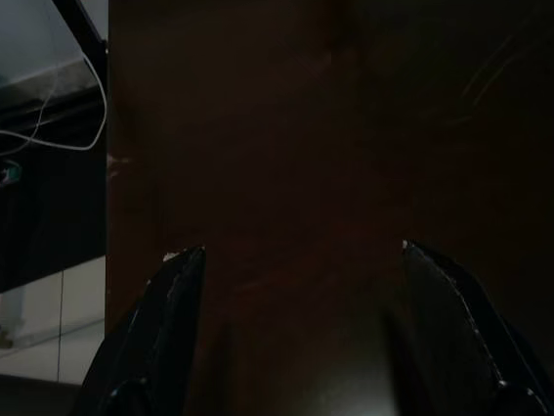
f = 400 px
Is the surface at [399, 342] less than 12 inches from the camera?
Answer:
yes
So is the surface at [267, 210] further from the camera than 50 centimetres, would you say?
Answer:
no
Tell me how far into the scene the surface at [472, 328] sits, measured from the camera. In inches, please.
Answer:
It's 3.0 inches away.
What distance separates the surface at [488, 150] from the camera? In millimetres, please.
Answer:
Depth: 185 millimetres.
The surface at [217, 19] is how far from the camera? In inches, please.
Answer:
Its depth is about 12.2 inches.
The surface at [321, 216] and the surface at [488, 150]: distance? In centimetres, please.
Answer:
Somewhere around 8.2 centimetres.
